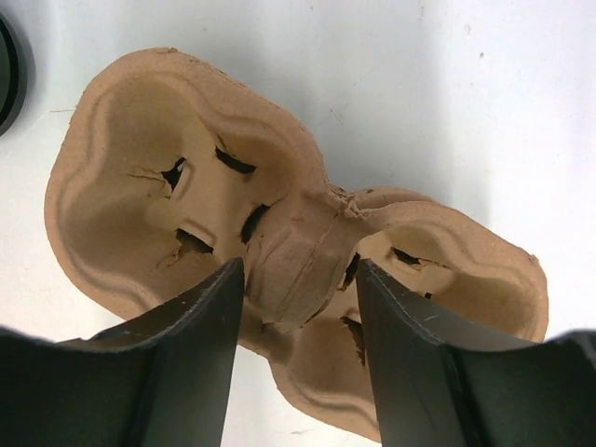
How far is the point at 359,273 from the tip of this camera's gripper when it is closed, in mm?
28

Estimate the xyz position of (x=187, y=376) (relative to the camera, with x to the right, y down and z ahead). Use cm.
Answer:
(-2.6, 3.4, 8.3)

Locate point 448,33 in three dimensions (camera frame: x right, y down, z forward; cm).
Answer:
(8.3, -11.0, 20.5)

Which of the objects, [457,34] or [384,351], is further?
[457,34]

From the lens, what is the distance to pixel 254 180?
173mm

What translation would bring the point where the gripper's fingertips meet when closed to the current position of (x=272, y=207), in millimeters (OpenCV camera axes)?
(-13, -25, 21)

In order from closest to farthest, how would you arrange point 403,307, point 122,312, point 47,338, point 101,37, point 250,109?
point 403,307 < point 250,109 < point 122,312 < point 101,37 < point 47,338

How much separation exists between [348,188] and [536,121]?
0.12 meters

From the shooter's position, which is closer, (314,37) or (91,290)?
(91,290)

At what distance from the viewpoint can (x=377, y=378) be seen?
11.7 cm

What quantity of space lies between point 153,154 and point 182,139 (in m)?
0.02

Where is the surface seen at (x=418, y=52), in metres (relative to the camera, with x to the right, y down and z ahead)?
(0.067, -0.099, 0.207)

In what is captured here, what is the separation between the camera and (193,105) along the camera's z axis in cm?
13.5

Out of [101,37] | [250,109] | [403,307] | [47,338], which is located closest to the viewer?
[403,307]

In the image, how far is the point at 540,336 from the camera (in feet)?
0.50

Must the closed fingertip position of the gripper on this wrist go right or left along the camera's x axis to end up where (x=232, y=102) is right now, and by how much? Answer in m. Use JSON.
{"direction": "left", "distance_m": 0.024}

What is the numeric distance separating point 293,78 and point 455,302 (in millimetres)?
149

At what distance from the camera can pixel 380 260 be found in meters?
0.18

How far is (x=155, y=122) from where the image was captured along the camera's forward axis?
15.4 cm

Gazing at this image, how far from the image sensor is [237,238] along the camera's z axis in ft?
0.59

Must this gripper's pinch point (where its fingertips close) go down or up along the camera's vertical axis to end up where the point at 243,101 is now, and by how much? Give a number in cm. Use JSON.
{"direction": "up", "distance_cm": 6.1}

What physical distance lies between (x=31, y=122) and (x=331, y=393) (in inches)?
8.63

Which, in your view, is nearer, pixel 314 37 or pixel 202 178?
pixel 202 178

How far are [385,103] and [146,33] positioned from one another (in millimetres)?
139

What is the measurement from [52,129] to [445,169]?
0.762 ft

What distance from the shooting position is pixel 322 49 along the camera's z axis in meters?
0.20

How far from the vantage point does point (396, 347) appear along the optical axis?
0.304 feet
